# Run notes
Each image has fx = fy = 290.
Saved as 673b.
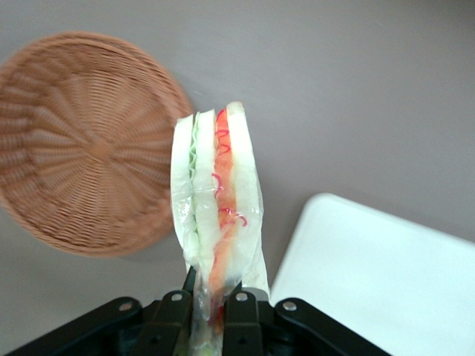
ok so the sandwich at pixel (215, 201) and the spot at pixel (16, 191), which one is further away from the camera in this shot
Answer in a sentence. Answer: Of the sandwich at pixel (215, 201) and the spot at pixel (16, 191), the more remote from the camera is the spot at pixel (16, 191).
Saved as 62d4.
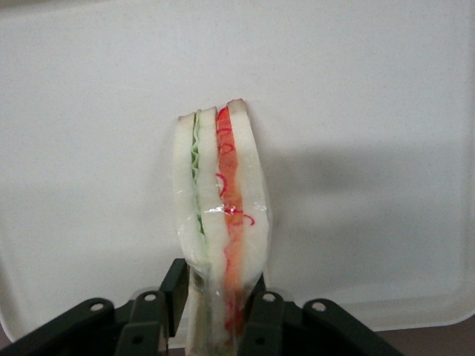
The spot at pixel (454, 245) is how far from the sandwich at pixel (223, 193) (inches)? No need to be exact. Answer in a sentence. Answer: A straight line from the sandwich at pixel (223, 193) to the spot at pixel (454, 245) would be 7 in long.
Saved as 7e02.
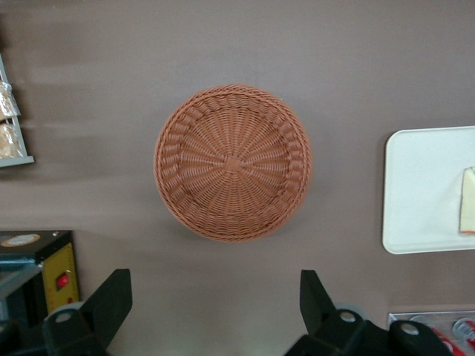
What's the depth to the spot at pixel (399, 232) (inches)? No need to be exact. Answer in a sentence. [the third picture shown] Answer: The estimated depth of the spot at pixel (399, 232) from the camera is 24 in.
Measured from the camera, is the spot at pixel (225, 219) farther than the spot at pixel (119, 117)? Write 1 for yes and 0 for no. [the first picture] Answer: 0
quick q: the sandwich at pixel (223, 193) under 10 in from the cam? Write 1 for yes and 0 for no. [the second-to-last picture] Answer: 1
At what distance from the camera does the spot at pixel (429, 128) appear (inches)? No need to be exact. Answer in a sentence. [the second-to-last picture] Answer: The spot at pixel (429, 128) sits 8 in from the camera.
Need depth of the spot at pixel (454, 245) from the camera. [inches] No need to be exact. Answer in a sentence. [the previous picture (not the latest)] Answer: By my estimate, the spot at pixel (454, 245) is 8 in from the camera.
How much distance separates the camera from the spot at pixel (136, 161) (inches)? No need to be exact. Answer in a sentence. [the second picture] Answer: The depth at the spot at pixel (136, 161) is 8 in.
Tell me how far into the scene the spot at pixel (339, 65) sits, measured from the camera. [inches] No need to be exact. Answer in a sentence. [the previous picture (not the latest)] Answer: The camera sees the spot at pixel (339, 65) at a depth of 7 in.
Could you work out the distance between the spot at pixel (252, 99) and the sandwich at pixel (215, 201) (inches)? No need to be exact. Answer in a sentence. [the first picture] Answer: Measured point to point, the spot at pixel (252, 99) and the sandwich at pixel (215, 201) are 11 in apart.
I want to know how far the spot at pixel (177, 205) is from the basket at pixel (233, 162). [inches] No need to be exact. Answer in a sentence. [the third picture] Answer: Going straight from the spot at pixel (177, 205) to the basket at pixel (233, 162) covers 5 in.
